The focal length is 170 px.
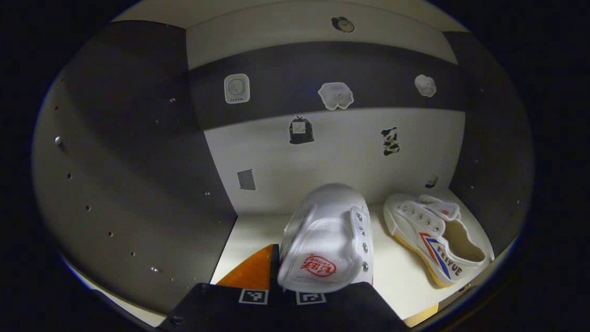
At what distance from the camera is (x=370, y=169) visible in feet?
0.818

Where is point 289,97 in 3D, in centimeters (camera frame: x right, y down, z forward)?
(-0.6, -10.1, 20.3)

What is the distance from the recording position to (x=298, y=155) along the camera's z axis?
0.806 ft

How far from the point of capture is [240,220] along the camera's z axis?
0.300 metres

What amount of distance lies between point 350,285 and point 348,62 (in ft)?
0.832

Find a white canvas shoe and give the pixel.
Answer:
(326, 243)

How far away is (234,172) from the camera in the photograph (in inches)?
10.40

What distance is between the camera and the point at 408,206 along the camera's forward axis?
0.685 ft

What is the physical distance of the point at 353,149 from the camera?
0.771 ft

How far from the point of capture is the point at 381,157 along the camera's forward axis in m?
0.238

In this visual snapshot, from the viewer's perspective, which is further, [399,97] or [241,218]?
[241,218]

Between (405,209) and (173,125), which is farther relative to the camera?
(405,209)

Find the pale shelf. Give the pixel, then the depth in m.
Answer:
(250, 233), 0.272 m

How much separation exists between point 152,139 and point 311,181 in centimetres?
23.0

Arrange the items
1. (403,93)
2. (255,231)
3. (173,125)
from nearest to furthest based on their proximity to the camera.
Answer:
(173,125) < (403,93) < (255,231)

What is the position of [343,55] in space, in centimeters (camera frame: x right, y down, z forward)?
(6.7, -16.1, 16.8)

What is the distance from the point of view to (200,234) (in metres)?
0.177

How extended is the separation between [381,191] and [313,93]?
0.709 feet

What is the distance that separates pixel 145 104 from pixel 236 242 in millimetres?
267
